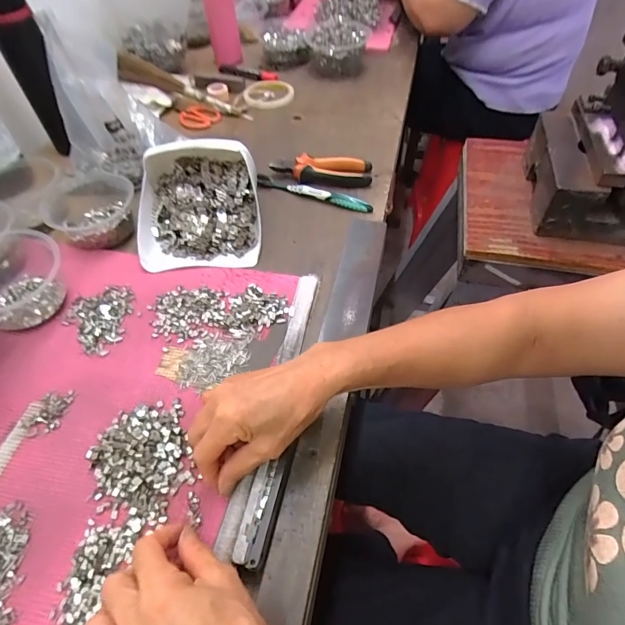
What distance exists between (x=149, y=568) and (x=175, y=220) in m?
0.393

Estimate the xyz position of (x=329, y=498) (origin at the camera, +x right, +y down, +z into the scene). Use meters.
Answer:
(0.014, 0.160, 0.353)

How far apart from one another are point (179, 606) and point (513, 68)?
47.59 inches

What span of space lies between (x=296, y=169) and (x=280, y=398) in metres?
0.418

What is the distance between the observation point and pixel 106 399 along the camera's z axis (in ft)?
1.318

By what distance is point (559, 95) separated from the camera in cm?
101.2

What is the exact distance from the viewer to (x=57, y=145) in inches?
26.54

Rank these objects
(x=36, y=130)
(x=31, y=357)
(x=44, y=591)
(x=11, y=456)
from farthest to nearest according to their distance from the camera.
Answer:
1. (x=36, y=130)
2. (x=31, y=357)
3. (x=11, y=456)
4. (x=44, y=591)

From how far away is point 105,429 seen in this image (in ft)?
1.255

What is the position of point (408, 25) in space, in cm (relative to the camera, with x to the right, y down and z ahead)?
(24.1, -71.7, 102.4)

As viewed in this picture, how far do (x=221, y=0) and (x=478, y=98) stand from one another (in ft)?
2.183

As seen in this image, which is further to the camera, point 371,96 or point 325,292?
point 371,96

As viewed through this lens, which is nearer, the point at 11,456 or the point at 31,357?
the point at 11,456

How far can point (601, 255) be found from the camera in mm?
550

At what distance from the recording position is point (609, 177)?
50.7cm

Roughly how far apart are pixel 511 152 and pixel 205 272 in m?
0.571

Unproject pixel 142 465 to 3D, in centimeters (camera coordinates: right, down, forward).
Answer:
(-14.6, 13.1, 35.0)

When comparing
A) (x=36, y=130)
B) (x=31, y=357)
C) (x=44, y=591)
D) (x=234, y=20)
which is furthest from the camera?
(x=234, y=20)

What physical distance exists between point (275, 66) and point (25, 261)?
0.684 m

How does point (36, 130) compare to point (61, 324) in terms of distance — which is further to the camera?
point (36, 130)

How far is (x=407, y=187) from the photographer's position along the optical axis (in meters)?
1.742

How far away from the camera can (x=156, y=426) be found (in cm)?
37.1

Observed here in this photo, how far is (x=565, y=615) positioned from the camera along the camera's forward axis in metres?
0.322
